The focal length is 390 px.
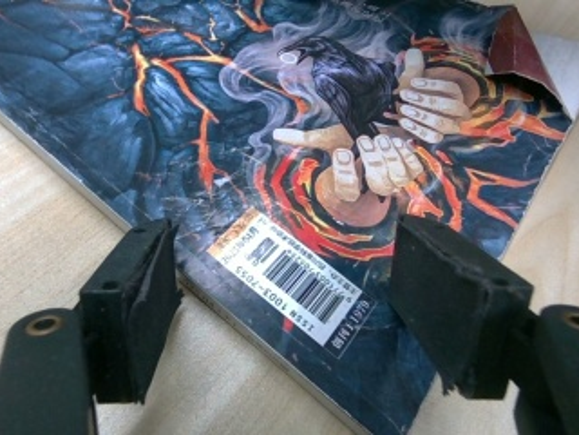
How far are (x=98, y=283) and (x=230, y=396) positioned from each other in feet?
0.165

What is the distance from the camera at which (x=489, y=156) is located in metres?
0.141

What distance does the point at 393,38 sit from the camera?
0.176 m

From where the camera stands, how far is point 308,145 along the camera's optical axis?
12.5 centimetres

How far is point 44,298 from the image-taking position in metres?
0.100

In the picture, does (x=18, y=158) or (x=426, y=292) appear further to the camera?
(x=18, y=158)

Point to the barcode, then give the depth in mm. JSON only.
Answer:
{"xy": [303, 289], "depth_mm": 96}

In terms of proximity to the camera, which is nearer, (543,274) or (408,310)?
(408,310)

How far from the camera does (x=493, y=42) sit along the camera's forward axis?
18.6 cm

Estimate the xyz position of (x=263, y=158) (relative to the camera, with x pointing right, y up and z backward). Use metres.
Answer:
(-0.008, 0.018, -0.117)

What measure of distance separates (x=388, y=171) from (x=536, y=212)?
5.9cm

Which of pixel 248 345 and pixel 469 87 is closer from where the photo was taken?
pixel 248 345

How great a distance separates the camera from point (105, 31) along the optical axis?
149 millimetres

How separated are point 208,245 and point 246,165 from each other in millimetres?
29

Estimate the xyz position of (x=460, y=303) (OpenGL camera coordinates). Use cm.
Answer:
(3.0, -1.5, -7.2)

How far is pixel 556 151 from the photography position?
0.511 feet

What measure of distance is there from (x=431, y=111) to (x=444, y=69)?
32 mm

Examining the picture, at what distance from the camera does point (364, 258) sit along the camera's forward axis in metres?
0.104
